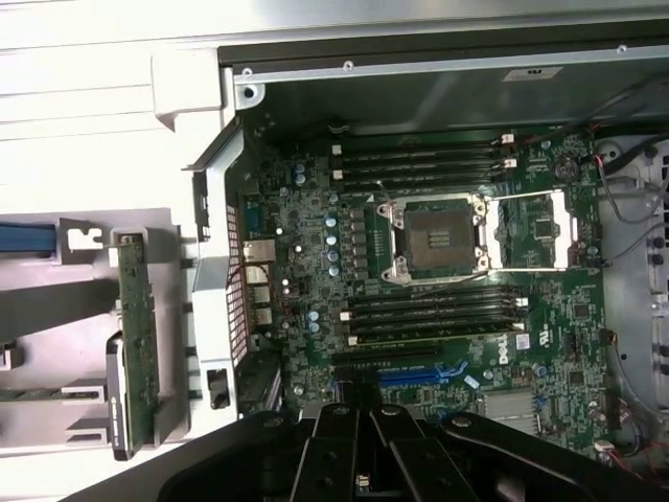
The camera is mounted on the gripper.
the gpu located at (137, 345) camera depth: 30.7 centimetres.
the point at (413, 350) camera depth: 35.0 centimetres.
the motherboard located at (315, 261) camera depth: 35.0 centimetres.
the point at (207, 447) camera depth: 8.9 centimetres.
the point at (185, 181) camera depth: 21.5 centimetres.
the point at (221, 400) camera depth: 20.0 centimetres.
